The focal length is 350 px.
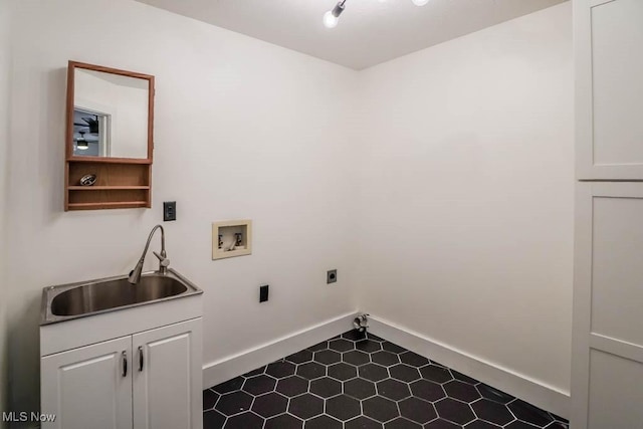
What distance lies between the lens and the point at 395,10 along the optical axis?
6.44 ft

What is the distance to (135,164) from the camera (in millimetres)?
1858

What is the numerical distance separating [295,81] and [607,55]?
183 cm

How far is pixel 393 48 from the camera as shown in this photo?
99.1 inches

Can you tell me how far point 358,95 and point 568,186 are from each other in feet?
5.75

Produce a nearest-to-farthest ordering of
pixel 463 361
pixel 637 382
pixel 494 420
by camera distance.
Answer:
pixel 637 382
pixel 494 420
pixel 463 361

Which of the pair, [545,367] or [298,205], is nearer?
[545,367]

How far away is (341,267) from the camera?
300 centimetres

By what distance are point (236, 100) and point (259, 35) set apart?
465 mm

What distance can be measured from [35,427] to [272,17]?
2.50 m

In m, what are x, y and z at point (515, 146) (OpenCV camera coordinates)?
(1.17, -0.41, 2.08)

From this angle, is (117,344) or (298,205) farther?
(298,205)

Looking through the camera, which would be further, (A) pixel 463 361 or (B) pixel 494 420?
(A) pixel 463 361

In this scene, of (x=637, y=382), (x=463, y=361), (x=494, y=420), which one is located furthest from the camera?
(x=463, y=361)

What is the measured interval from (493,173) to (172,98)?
201 centimetres

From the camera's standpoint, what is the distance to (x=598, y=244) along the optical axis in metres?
1.39

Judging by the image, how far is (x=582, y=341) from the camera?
144 cm

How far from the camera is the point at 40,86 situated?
1.63 m

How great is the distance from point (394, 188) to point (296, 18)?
55.1 inches

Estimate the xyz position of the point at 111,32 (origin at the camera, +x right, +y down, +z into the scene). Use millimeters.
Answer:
(-1092, -944, 1796)

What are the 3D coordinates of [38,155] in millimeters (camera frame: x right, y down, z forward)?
(-1333, -279, 1631)

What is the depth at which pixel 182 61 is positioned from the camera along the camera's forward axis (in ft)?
6.68

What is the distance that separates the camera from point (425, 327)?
2621 mm
